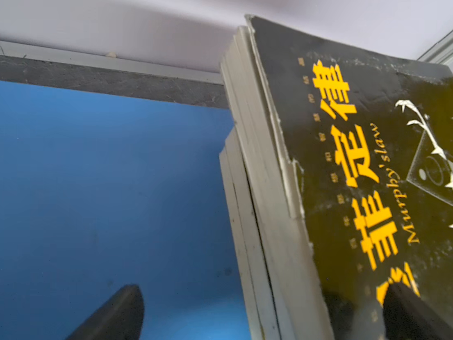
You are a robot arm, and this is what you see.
The black book near [413, 165] appears at a camera distance of 6.0 inches.
The sideways and vertical offset from the gripper's axis to the black book near [413, 165] is 3.5 inches right and 0.4 inches up.
